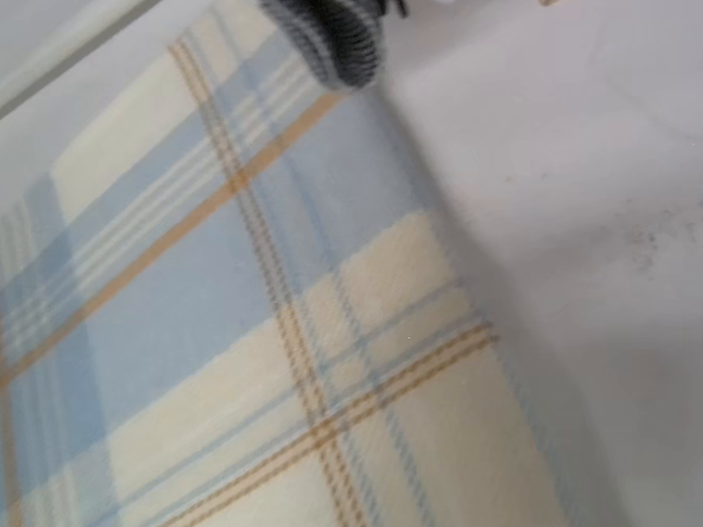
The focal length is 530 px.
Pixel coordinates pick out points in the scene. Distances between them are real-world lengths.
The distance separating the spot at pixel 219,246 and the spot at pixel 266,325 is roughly 4.0 cm.
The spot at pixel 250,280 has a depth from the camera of 20.0 cm.
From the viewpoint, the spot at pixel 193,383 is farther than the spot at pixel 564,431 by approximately 5.2 cm.
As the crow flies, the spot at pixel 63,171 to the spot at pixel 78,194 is 2.1 cm.
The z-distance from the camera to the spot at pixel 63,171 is 27.9 cm.
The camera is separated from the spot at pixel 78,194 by 26.8 cm.
